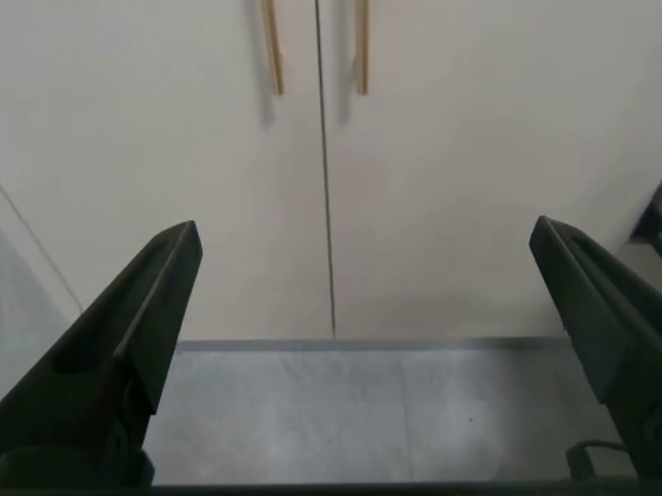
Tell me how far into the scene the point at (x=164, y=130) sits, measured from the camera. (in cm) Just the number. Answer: 48
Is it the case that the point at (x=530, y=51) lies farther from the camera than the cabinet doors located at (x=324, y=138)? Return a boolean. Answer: False
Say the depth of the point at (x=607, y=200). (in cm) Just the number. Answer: 55
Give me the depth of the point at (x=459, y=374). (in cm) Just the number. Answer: 80
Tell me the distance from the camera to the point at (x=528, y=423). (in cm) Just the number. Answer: 73
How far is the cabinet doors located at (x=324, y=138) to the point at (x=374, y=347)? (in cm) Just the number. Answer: 47
